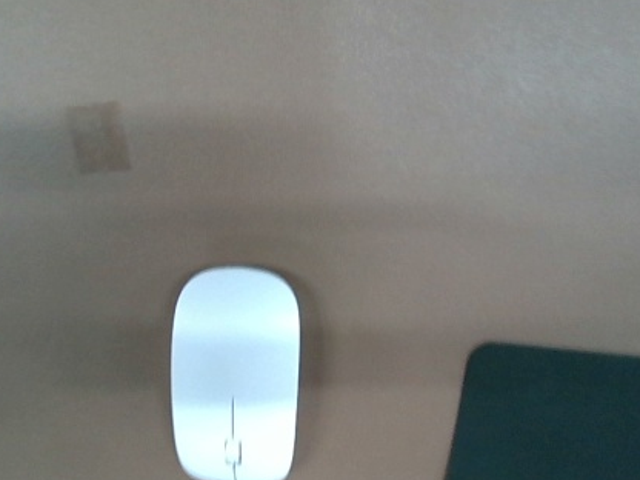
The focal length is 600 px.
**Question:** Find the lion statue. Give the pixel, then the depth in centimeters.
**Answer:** not in the image

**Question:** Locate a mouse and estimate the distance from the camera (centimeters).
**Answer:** x=237, y=376, 27 cm

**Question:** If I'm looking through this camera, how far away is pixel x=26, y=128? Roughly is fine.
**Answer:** 26 cm

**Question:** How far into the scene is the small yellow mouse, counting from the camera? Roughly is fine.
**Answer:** no small yellow mouse visible

